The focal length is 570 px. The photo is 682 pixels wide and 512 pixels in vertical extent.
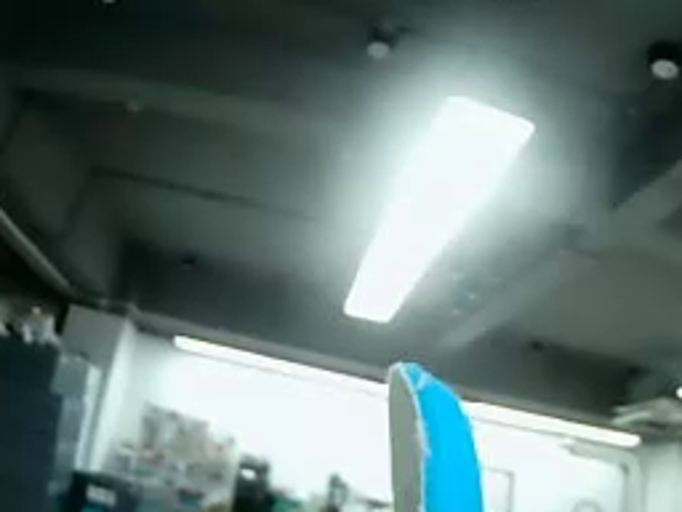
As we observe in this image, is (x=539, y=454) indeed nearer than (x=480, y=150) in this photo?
No

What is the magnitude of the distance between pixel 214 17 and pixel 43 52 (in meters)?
1.023

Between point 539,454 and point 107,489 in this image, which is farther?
point 539,454

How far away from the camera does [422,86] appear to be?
2.459 metres

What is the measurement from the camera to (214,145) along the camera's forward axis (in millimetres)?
3219

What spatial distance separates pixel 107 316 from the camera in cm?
521.6

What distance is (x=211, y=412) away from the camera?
5.020 meters

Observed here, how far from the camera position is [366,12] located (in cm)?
216.5

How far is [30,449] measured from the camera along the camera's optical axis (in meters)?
1.576

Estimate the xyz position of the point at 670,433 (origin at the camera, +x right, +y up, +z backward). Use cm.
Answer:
(330.1, -173.6, -478.5)

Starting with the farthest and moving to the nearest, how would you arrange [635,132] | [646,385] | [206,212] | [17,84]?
[646,385] → [206,212] → [17,84] → [635,132]

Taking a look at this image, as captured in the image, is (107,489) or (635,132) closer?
(107,489)

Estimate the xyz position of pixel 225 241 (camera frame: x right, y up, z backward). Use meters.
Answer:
(-0.905, 0.129, -4.345)

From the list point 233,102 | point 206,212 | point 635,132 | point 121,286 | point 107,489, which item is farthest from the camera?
point 121,286

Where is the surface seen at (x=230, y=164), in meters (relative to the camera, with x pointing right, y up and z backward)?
(-0.680, 0.566, -3.374)

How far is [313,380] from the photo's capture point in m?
5.198

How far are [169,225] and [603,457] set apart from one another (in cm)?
450.5

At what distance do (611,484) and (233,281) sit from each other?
4097 millimetres

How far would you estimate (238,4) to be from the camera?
227.4 cm

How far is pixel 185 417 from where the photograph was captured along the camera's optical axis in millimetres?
4956

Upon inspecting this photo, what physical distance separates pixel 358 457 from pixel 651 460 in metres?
2.956

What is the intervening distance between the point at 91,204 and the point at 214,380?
1.995 m

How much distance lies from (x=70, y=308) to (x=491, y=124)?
4.836 meters
